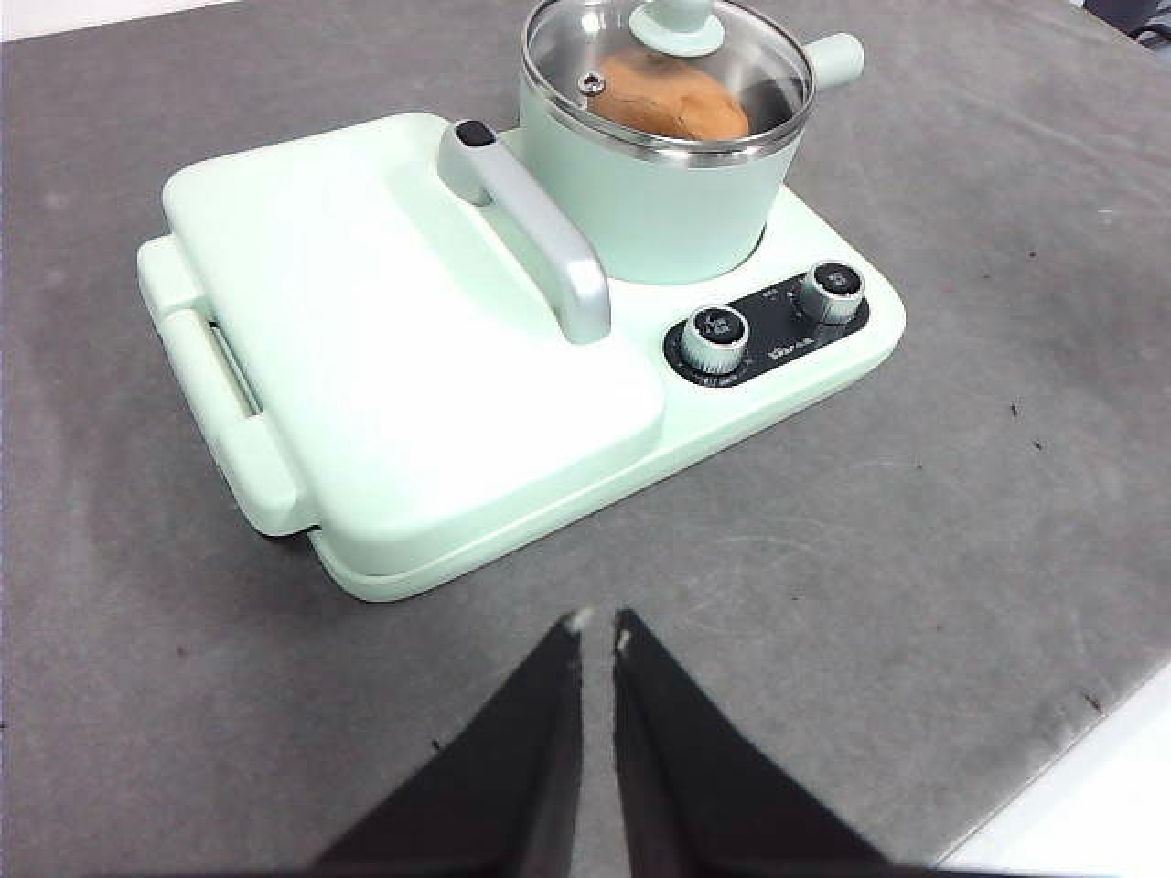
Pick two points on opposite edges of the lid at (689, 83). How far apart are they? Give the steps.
Physical size ≈ 14.9 cm
Edge pixels: (529, 83), (813, 83)
Size in pixels = 813 − 529 = 284 px
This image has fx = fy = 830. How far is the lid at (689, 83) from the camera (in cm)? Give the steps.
Depth = focal length × physical size ÷ size in pixels = 830 × 14.9 ÷ 284 = 43.5 cm
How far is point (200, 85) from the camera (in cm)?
61.4
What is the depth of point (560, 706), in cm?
9.3
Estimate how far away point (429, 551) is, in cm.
34.8
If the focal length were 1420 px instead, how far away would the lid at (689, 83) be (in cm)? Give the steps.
Depth = focal length × physical size ÷ size in pixels = 1420 × 14.9 ÷ 284 = 74.5 cm
